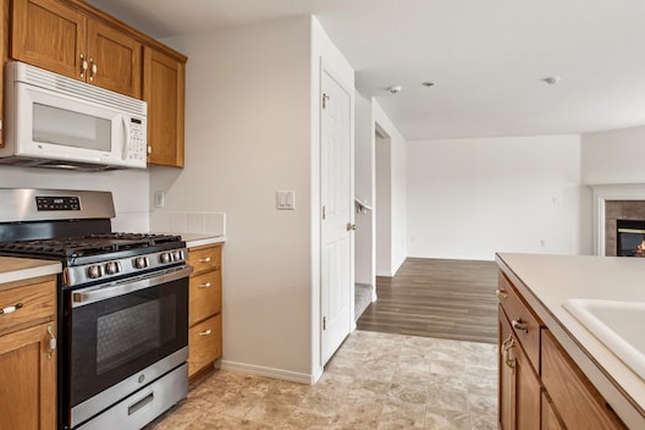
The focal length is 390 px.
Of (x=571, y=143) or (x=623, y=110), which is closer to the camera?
(x=623, y=110)

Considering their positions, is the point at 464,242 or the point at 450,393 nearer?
the point at 450,393

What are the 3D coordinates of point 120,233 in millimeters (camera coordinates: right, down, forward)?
(-1279, 120, 2421)

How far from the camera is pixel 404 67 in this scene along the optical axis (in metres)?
3.41

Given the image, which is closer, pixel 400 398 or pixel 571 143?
pixel 400 398

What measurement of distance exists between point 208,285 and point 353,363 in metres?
1.14

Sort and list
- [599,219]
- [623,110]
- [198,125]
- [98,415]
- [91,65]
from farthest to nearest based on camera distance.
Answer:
[599,219], [623,110], [198,125], [91,65], [98,415]

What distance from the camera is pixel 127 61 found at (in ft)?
7.25

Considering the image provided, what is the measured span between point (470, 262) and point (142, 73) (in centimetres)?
637

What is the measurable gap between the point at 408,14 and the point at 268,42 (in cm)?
89

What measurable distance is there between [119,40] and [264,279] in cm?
162

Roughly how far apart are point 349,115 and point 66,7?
6.55 ft

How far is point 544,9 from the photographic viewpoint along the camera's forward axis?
2365 mm

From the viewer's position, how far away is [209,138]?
8.50 feet

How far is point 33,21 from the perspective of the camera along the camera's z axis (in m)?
1.71

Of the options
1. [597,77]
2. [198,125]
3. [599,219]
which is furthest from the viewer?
[599,219]

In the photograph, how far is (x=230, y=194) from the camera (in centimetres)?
255

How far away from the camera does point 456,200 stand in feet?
24.7

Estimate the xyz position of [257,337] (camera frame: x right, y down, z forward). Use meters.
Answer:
(-0.42, 0.79, 2.49)

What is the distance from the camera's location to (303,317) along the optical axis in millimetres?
2396

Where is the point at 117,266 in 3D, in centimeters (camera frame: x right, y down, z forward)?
(-90, 23, 168)

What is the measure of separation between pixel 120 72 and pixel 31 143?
71cm

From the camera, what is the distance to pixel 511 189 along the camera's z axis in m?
7.28
